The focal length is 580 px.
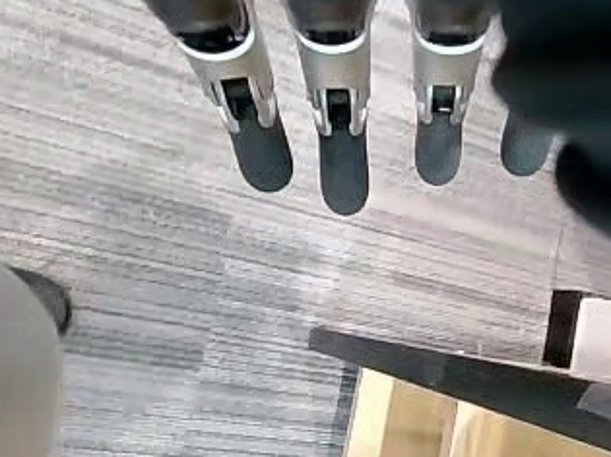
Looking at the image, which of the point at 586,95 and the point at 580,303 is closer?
the point at 586,95

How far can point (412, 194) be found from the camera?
609 millimetres

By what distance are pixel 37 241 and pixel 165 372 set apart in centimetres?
15.4

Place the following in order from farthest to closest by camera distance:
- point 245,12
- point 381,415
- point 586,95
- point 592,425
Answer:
point 381,415 > point 592,425 > point 245,12 > point 586,95

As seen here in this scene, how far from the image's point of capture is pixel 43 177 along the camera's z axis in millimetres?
531

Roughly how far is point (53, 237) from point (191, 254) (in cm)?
11.1

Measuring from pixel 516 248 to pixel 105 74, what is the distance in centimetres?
44.7

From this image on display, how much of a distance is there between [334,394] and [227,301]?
140 mm

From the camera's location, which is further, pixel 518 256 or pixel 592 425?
pixel 518 256

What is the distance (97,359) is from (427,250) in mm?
331

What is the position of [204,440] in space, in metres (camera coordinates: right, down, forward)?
(-0.092, 0.196, 0.540)

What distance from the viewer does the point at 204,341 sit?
0.548 meters

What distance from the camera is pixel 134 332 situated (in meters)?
0.535

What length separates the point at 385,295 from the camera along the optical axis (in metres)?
0.592

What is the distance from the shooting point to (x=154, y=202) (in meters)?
0.549

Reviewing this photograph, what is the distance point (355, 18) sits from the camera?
106 millimetres

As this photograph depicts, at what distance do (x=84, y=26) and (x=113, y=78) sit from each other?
0.156 ft

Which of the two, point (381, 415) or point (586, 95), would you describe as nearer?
point (586, 95)

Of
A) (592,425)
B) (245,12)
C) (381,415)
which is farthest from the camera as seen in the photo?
(381,415)

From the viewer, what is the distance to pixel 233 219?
564mm

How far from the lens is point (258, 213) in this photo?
0.570 metres

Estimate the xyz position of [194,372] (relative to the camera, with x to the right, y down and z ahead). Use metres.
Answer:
(-0.100, 0.133, 0.544)

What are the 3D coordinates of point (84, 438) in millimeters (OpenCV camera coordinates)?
(-187, 181, 518)
